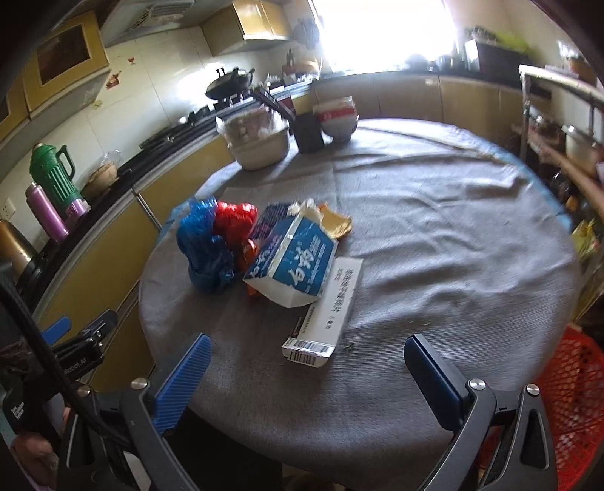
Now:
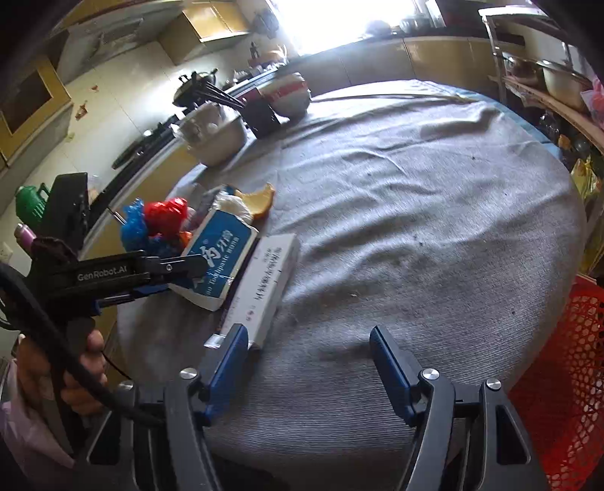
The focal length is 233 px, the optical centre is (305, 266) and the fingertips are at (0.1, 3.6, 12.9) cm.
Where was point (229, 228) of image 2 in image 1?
[317, 235]
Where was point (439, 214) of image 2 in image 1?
[483, 268]
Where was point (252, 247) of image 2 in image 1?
[333, 261]
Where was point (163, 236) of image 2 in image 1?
[224, 238]
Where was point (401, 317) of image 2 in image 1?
[460, 343]
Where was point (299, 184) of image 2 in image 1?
[363, 215]
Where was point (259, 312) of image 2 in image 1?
[338, 323]
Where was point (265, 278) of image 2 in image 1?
[340, 293]
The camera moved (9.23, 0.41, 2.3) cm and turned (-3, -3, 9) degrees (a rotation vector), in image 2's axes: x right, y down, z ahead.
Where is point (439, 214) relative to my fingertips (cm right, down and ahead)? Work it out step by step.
In image 1: (483, 268)
Lens distortion: too large to triangulate
Depth ≈ 16.7 cm
Right of the camera ≈ 11.2 cm
Down from the camera ≈ -4.3 cm
From the fingertips = (right, down, depth) − fingertips = (11.2, -4.3, 16.7) − (0.1, 3.6, 12.9) = (11.1, -7.9, 3.8) cm
Between the fingers? no
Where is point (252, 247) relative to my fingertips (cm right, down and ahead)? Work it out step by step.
In image 1: (333, 261)
Lens distortion: small
With the camera's turn undone = (333, 261) rotated by (3, 3, -9) degrees = (343, 243)
Disparity in x = 343 − 252 = 91 px
Pixels from centre = 343 − 305 = 38 px
Depth = (focal length × move right − pixels from centre × move ahead) ÷ disparity = (233 × 9.23 − 38 × 2.3) ÷ 91 = (2150.59 − 87.4) ÷ 91 = 2063.19 ÷ 91 = 22.7 cm
Right of the camera ≈ -5.3 cm
Down from the camera ≈ -1.8 cm
From the fingertips = (right, down, depth) − fingertips = (-5.3, -1.8, 22.7) − (0.1, 3.6, 12.9) = (-5.4, -5.4, 9.8) cm
Between the fingers? no
